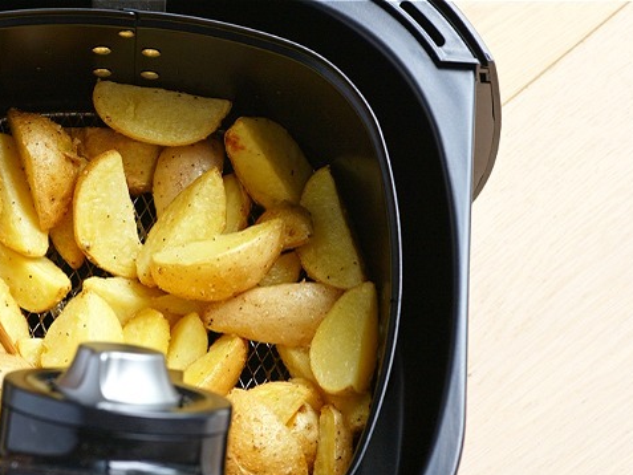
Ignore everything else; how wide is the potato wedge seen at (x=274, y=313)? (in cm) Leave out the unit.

2.2

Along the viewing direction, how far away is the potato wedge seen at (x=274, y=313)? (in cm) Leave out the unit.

55.5

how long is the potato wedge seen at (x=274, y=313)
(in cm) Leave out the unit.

5.0

